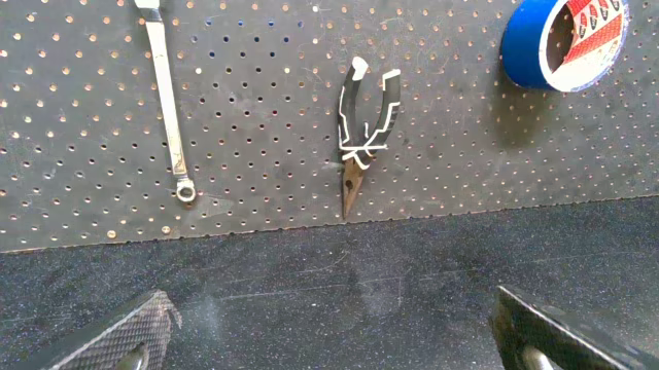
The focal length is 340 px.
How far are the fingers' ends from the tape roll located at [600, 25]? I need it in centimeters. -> Right now, the tape roll located at [600, 25] is 38.2 centimeters from the gripper tips.
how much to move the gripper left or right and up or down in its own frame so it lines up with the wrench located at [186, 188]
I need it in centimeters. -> To center the wrench located at [186, 188] on the tool axis, the gripper moves 15.0 centimeters to the left and 7.7 centimeters down.
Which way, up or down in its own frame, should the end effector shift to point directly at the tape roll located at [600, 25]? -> To aim directly at the tape roll located at [600, 25], the end effector must shift, in its own frame, up.
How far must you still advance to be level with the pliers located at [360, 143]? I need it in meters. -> The axial distance from the jaws to the pliers located at [360, 143] is 0.247 meters.
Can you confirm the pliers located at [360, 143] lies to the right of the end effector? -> yes
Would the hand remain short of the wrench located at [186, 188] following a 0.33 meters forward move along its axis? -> no
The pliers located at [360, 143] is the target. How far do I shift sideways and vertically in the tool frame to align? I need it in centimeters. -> To center the pliers located at [360, 143] on the tool axis, the gripper moves 2.2 centimeters to the right and 3.6 centimeters down.
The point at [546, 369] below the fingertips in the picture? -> Yes.
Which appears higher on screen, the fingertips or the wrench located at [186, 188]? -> In the image, the wrench located at [186, 188] appears higher than the fingertips.
